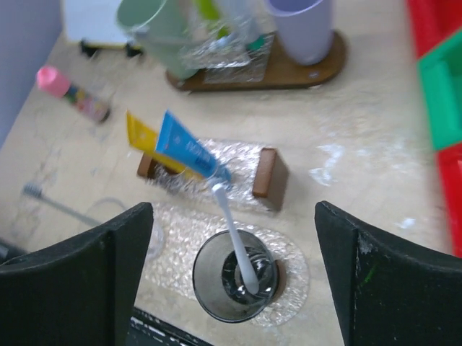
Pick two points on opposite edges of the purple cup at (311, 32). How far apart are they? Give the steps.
Actual span ≈ 7.0 cm
Endpoints: (277, 32), (333, 32)
Apparent span = 333 - 277 = 56 px
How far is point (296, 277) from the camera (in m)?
0.346
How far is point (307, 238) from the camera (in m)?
0.356
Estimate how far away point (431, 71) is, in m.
0.323
